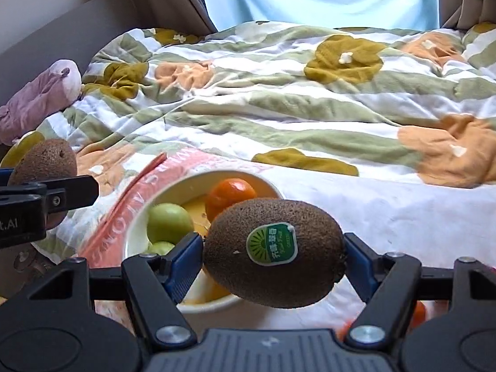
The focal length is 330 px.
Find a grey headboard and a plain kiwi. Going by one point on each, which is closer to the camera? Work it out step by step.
Grey headboard: pixel (76, 37), depth ≈ 122.0 cm
Plain kiwi: pixel (299, 283), depth ≈ 11.5 cm
Depths: 11.5 < 122.0
Closer to the camera: plain kiwi
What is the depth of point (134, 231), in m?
0.377
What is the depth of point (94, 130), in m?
0.976
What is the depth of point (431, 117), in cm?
73.2
